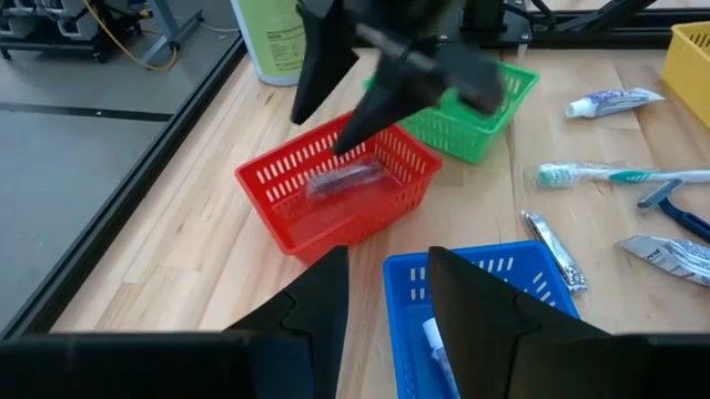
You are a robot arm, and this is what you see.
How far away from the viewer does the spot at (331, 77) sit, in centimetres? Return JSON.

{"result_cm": 27.2}

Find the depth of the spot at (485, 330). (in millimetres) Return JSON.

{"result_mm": 69}

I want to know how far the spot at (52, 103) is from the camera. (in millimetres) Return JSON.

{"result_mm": 2171}

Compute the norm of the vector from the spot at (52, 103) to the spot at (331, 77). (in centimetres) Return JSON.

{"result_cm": 269.6}

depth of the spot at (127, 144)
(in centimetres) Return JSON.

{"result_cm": 185.0}

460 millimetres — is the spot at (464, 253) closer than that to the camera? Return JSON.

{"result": true}

